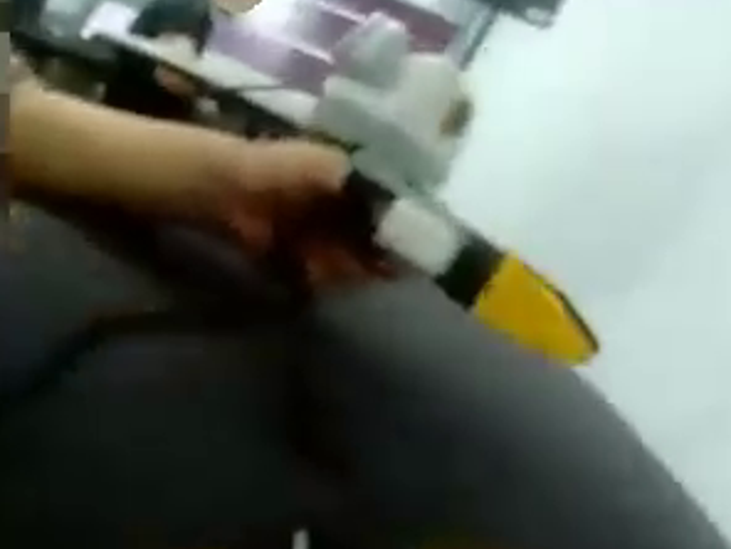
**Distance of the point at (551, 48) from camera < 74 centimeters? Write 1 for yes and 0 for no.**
0

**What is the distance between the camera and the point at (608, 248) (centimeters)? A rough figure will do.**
about 91 centimeters

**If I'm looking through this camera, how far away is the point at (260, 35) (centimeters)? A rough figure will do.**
about 83 centimeters

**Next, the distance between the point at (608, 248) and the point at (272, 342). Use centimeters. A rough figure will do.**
about 82 centimeters

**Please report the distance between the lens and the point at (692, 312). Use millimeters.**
about 653 millimeters

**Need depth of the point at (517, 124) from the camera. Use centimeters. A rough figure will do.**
about 154 centimeters

